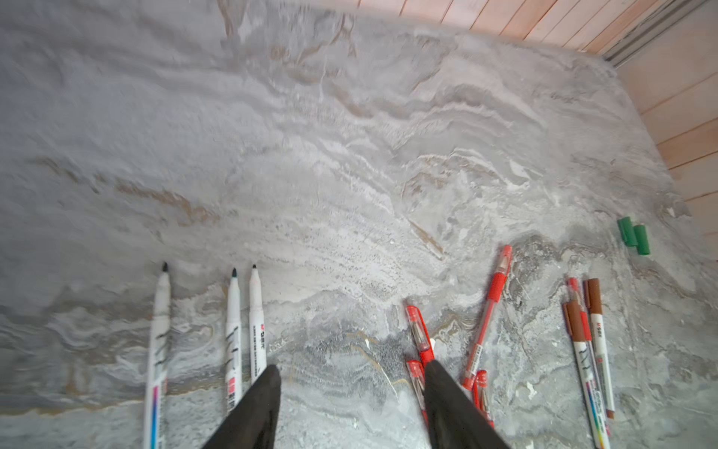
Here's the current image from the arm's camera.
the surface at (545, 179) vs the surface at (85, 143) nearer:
the surface at (85, 143)
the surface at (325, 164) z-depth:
24.3 centimeters
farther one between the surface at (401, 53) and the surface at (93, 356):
the surface at (401, 53)
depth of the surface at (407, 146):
28.2 centimeters
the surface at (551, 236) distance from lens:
31.8 centimeters
